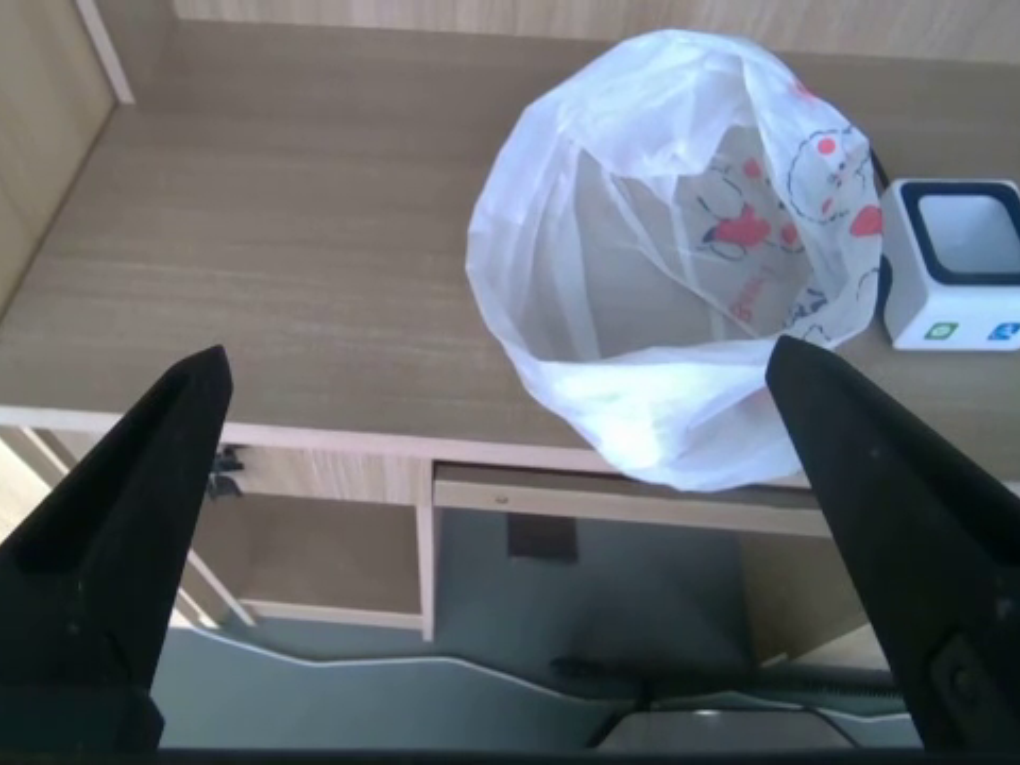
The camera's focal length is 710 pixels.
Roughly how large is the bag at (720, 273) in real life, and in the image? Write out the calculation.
Actual size ≈ 25.8 cm
Edge pixels: (494, 167), (853, 336)
Size in the image = √((853 − 494)² + (336 − 167)²) = 397 px
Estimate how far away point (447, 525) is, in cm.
117.7
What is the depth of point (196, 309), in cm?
50.4
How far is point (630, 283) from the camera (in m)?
0.521
